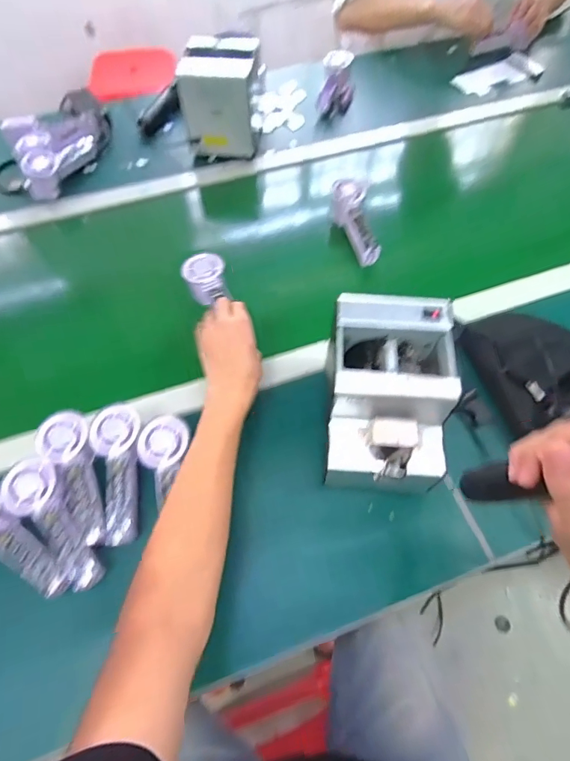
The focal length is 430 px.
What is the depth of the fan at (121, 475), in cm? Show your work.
Edge pixels: (116, 404), (116, 546)
Physical size: about 16.0 cm
Apparent size = 546 - 404 = 142 px
Depth = focal length * physical size / apparent size = 430 * 16.0 / 142 = 48.5 cm
